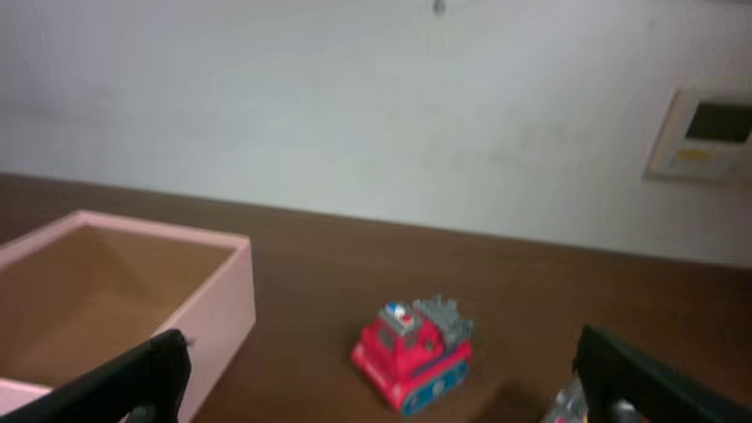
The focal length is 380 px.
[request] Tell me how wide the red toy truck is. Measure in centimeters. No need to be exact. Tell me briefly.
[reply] Roughly 10 centimetres.
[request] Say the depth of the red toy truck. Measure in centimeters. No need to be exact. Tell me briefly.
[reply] Roughly 31 centimetres from the viewpoint.
